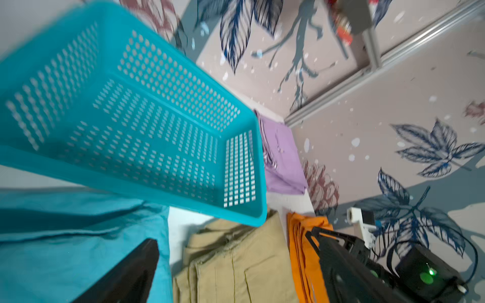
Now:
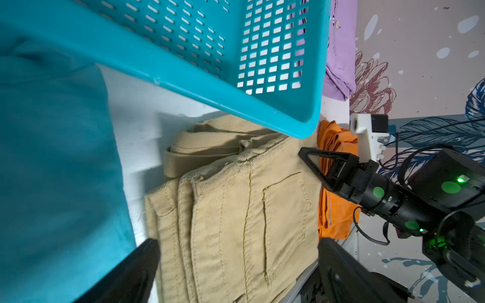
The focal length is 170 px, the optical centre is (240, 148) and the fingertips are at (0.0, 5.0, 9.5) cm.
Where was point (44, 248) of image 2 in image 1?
out of view
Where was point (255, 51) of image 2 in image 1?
[231, 182]
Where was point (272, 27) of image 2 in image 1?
[239, 166]
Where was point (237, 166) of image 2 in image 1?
[222, 254]
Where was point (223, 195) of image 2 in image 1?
[215, 276]
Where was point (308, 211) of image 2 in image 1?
[287, 291]
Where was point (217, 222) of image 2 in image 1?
[214, 298]
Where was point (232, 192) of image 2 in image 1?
[221, 273]
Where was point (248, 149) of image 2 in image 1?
[231, 241]
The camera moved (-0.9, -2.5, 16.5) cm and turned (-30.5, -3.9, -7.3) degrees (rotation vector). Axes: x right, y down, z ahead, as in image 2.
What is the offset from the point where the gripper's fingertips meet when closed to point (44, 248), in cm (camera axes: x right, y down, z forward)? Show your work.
Match in image 1: out of view, so can't triangulate
Depth ≈ 11.5 cm
Right of the camera ≈ -13.3 cm
Down from the camera ≈ 6.4 cm
From the fingertips = (right, down, depth) - fingertips = (-13.3, 6.4, 11.5) - (0.0, 5.0, 9.5) = (-13.3, 1.4, 2.0) cm
Between the fingers? no
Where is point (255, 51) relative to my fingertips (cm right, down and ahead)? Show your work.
Match in image 1: (231, 182)
Lens distortion: small, but non-square pixels can throw off triangulation
Depth ≈ 20.4 cm
Right of the camera ≈ 1.7 cm
Down from the camera ≈ -10.9 cm
From the fingertips = (right, down, depth) - fingertips = (1.7, -10.9, 20.4) - (0.0, 5.0, 9.5) = (1.7, -15.9, 10.9) cm
Between the fingers? no
